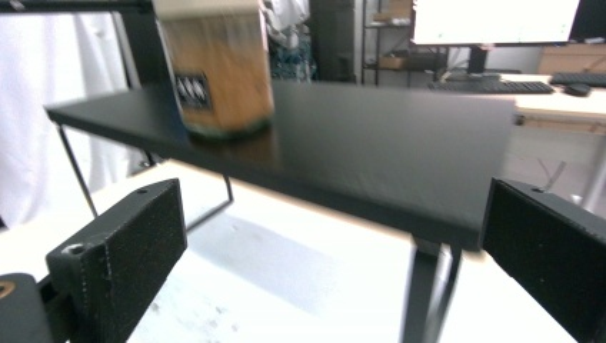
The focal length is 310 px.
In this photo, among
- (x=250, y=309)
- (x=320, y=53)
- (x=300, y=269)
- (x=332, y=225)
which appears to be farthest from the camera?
(x=320, y=53)

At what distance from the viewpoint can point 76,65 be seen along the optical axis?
1518 mm

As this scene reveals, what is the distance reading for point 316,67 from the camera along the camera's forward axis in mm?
2440

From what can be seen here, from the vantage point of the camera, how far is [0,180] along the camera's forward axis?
54.43 inches

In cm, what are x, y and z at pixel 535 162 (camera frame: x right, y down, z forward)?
(113.8, -4.1, 150.9)

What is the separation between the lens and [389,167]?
0.521ft

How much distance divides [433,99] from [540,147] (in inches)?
59.77

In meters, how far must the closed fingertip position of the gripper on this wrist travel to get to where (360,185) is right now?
0.037

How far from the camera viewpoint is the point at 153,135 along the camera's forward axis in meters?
0.224

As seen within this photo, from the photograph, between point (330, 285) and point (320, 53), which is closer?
point (330, 285)

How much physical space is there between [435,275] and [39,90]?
1.874m

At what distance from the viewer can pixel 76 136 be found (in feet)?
5.037

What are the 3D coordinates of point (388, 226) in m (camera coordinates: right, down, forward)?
(0.037, 0.024, 0.136)

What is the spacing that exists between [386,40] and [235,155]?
3.230m

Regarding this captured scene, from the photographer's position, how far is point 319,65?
241.2cm

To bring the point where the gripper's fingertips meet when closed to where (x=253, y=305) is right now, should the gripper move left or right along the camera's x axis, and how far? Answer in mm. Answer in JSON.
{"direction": "left", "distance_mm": 64}

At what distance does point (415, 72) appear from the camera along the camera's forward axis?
9.534 feet

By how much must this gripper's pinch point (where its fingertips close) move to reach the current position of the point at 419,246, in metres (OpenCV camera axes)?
(0.040, 0.025, 0.017)

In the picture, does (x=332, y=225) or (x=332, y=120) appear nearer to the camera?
(x=332, y=120)

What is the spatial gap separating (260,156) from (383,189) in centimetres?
7.4

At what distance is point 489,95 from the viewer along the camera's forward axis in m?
1.186

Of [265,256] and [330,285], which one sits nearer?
[330,285]

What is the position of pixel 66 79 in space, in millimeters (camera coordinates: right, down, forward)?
(-1153, -446, 1503)

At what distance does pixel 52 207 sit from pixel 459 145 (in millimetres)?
1926

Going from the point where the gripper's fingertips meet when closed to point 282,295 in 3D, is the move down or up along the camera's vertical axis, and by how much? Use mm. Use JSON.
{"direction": "down", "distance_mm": 137}

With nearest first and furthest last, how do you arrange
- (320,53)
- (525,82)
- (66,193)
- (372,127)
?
(372,127) → (525,82) → (66,193) → (320,53)

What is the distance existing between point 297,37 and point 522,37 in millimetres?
1615
